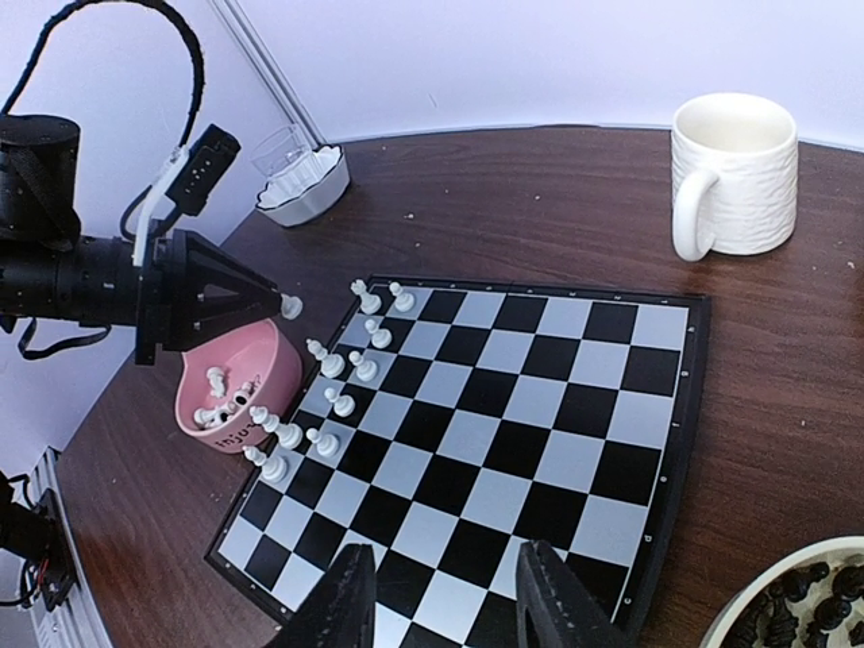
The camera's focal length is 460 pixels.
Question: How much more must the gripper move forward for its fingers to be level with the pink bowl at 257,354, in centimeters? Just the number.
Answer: 30.6

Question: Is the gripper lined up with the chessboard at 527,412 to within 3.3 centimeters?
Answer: no

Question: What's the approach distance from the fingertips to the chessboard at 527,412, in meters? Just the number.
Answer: 0.155

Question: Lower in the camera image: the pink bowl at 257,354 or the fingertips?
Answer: the fingertips

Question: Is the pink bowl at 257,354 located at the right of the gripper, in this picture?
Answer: no

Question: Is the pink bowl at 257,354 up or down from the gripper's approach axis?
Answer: down

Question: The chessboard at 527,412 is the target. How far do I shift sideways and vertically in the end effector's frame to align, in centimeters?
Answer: right: 4.9, then down: 6.6

